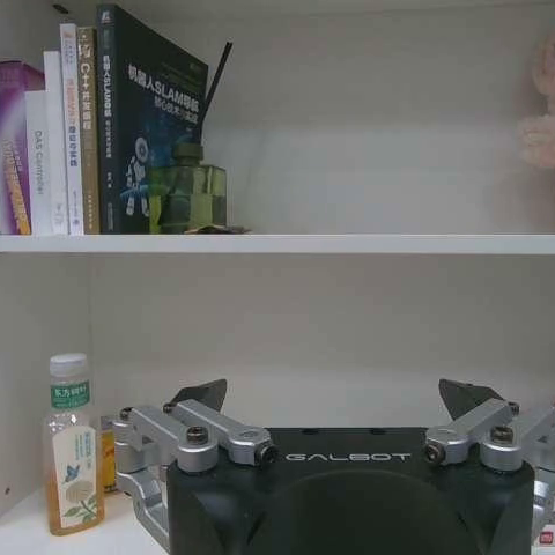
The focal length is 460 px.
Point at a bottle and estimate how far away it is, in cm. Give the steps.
Location: (73, 482)
Edge pixels: (67, 354), (75, 530)
Span in the image = sqrt((75 - 67)^2 + (530 - 354)^2) = 176 px
Actual span ≈ 20.8 cm
Depth = focal length * actual span / span in the image = 460 * 20.8 / 176 = 54.4 cm
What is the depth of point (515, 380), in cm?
67.5
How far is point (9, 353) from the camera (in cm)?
57.1
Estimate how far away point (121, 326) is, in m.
0.74
